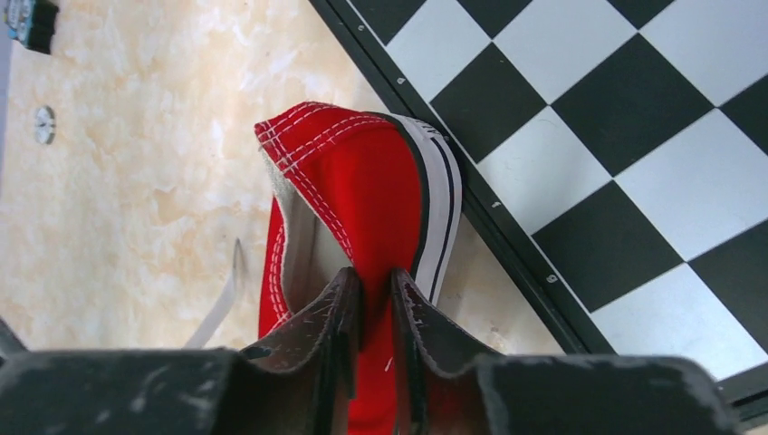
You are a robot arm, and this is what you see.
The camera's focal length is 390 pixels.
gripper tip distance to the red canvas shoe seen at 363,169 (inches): 1.6
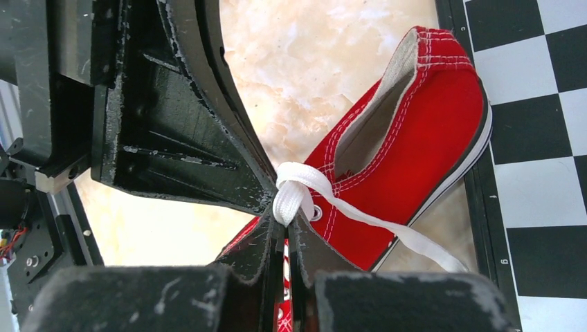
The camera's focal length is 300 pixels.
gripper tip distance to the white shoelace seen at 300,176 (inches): 0.8
